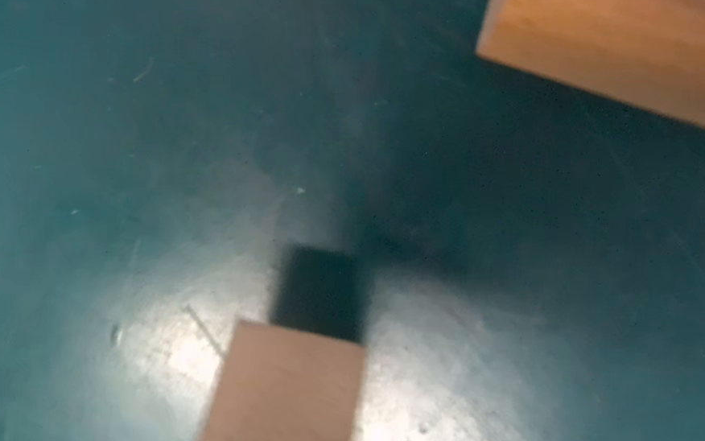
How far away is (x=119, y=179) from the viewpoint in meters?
0.139

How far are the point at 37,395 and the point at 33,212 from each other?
52 millimetres

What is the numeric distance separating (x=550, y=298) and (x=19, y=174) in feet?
0.467

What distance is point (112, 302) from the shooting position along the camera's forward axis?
14.5cm

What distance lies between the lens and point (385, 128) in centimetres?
13.2

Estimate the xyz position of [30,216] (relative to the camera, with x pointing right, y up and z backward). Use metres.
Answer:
(-0.091, 0.001, -0.143)

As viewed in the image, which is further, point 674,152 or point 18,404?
point 18,404

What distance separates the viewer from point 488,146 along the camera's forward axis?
131 mm

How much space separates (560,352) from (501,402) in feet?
0.060

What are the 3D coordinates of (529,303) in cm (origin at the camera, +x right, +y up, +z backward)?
(4.1, -1.8, -13.7)

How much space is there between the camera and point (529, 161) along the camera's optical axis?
13.1 centimetres

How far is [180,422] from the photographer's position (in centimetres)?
15.0

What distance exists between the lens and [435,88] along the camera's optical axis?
13.0 centimetres

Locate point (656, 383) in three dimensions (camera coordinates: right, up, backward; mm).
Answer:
(70, -35, -138)

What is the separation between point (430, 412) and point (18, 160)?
0.128 m

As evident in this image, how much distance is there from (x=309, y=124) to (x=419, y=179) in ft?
0.097

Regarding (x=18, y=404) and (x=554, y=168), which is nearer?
(x=554, y=168)

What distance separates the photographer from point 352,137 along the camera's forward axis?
13.3cm

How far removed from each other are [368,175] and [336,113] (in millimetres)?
16

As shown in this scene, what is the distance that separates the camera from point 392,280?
0.453 feet
